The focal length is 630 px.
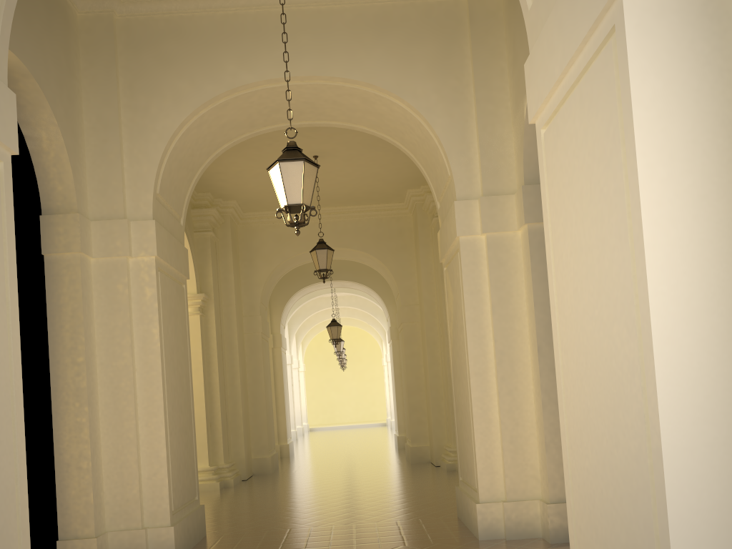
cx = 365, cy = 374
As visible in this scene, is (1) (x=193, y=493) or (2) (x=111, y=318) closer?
(2) (x=111, y=318)

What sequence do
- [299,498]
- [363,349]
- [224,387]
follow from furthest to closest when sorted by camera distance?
[363,349] → [224,387] → [299,498]

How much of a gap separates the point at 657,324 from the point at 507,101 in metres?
5.44

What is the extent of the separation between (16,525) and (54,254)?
3886mm

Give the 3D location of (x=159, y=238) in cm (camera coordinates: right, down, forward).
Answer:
(-247, -163, 749)

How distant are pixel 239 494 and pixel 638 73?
35.9 feet

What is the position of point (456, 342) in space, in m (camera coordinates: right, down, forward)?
(1.18, -0.41, 8.16)

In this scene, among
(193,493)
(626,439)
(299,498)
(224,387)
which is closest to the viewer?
(626,439)

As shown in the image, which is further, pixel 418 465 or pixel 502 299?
pixel 418 465

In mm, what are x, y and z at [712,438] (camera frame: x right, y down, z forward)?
(1590, 295, 2873)

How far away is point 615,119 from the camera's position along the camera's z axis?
10.2 feet

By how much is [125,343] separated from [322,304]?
73.9ft

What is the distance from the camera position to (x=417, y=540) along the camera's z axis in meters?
7.46

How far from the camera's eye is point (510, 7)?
715 cm

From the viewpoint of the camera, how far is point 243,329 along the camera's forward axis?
1577 centimetres

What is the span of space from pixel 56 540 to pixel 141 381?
1.93 meters

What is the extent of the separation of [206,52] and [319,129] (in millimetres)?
3927

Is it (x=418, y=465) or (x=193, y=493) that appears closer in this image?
(x=193, y=493)

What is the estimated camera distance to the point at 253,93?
25.3ft

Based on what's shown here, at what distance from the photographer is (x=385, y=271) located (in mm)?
16569

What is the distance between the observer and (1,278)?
403 cm

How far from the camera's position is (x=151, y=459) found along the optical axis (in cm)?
727

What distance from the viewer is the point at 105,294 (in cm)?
723
